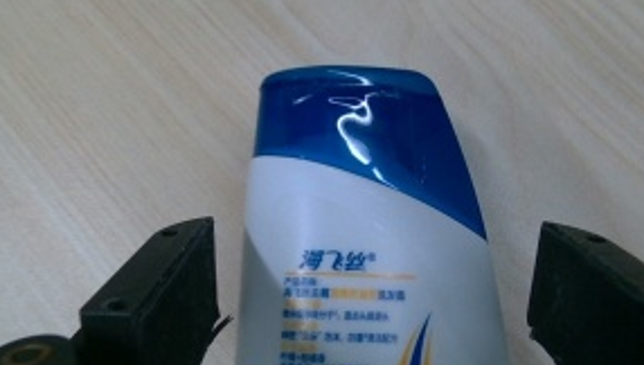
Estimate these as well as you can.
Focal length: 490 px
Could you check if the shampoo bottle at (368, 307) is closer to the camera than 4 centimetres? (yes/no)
no
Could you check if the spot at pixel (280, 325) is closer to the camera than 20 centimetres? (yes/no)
yes
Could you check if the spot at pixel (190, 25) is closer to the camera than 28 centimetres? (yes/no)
yes
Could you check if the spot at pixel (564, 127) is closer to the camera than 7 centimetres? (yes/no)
no
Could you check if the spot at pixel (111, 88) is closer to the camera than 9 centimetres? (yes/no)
no
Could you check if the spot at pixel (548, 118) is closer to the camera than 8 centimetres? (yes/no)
no
